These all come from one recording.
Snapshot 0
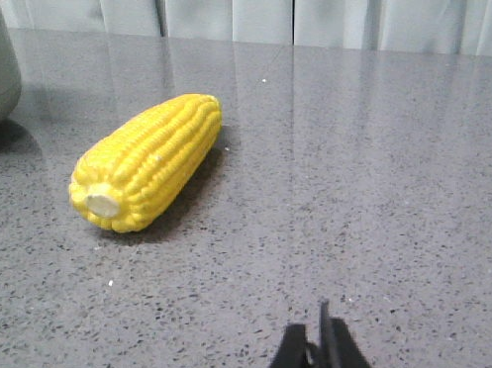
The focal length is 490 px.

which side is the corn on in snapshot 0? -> left
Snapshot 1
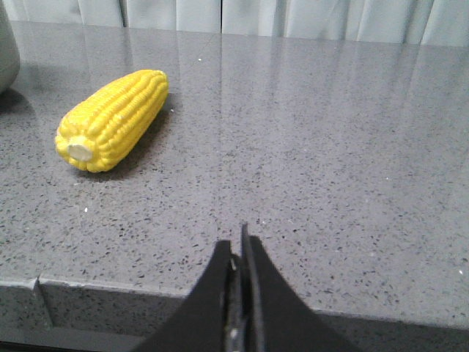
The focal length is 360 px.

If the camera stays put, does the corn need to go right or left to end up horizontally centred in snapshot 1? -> right
